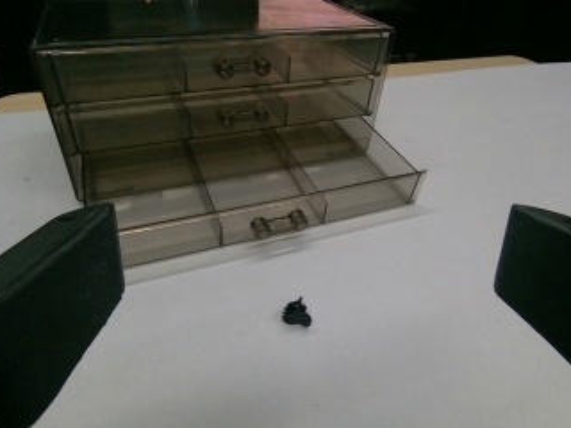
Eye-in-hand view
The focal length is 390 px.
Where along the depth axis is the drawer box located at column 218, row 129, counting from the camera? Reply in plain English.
The drawer box located at column 218, row 129 lies at roughly 10.7 inches from the camera.
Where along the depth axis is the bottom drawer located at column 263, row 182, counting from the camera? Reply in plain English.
The bottom drawer located at column 263, row 182 lies at roughly 11.7 inches from the camera.
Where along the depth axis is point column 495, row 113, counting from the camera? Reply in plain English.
Point column 495, row 113 lies at roughly 17.0 inches from the camera.
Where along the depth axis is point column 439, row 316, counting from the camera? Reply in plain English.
Point column 439, row 316 lies at roughly 8.5 inches from the camera.
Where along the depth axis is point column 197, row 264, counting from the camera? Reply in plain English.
Point column 197, row 264 lies at roughly 9.2 inches from the camera.
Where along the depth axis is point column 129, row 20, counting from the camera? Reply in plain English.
Point column 129, row 20 lies at roughly 10.2 inches from the camera.
